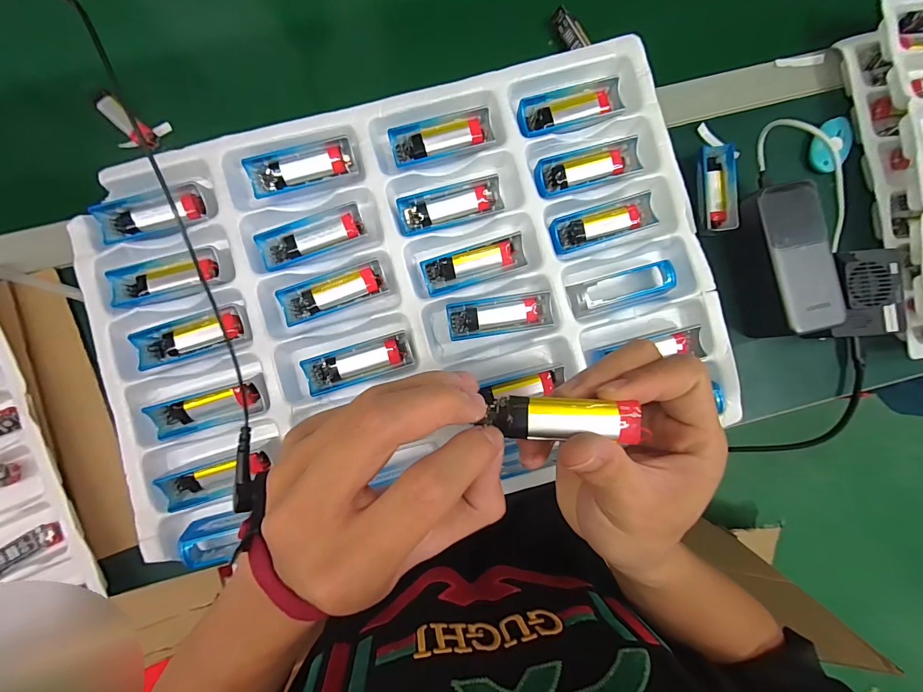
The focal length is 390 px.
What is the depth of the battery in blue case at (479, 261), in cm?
29.8
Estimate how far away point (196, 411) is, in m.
0.278
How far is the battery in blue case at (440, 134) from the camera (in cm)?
30.3
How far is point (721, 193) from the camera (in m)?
0.355
